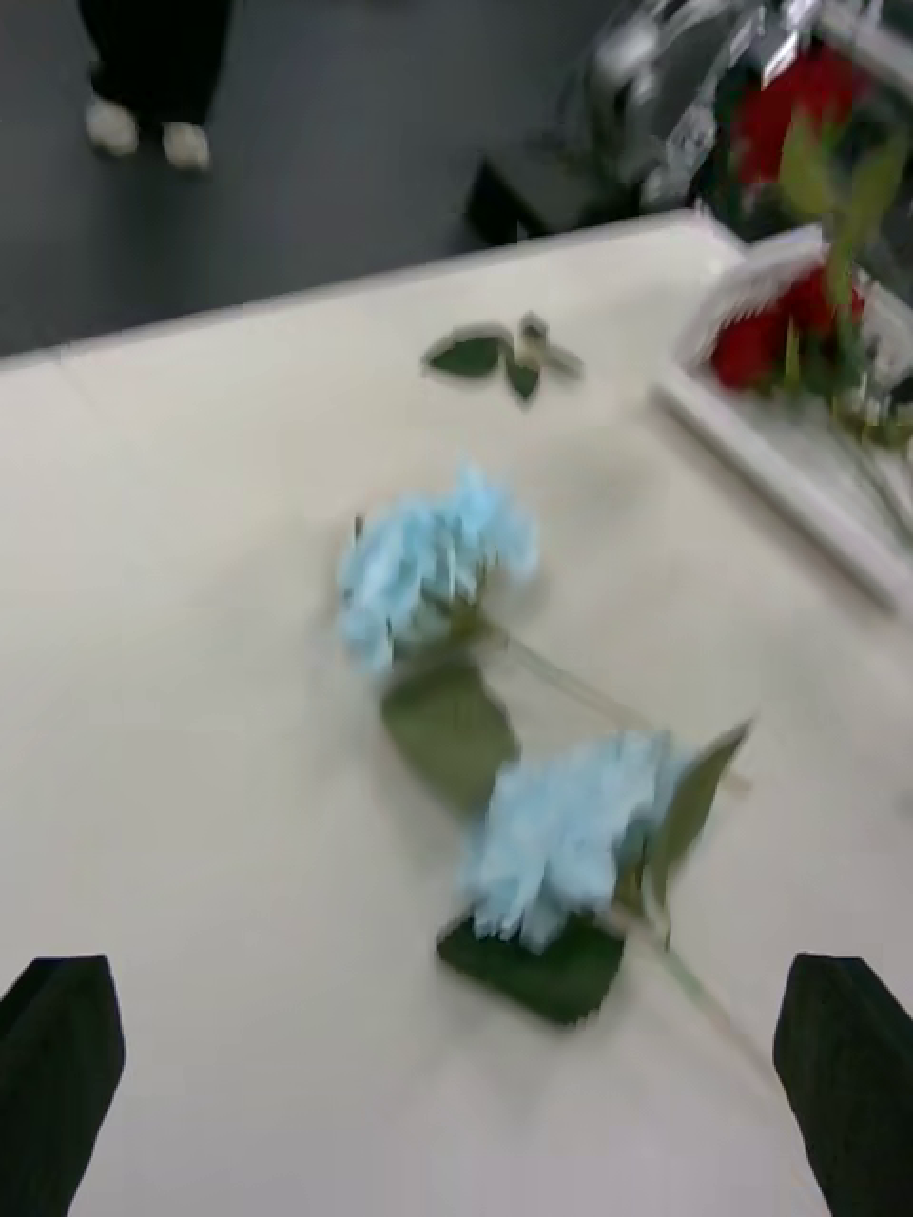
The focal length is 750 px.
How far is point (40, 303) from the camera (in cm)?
155.9
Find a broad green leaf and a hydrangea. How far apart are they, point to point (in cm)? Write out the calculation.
Broad green leaf: at (447, 729), depth: about 44.3 cm
Hydrangea: at (404, 573), depth: about 41.8 cm
Offset in the image plane: about 9.5 cm
Depth offset = 44.3 - 41.8 = 2.5 cm
Straight-line distance = sqrt(offset in the image plane^2 + depth offset^2) = sqrt(9.5^2 + 2.5^2) = 9.8 cm
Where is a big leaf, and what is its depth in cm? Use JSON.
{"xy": [693, 801], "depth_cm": 41.1}
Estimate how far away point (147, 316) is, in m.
1.642
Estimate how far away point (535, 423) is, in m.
0.643
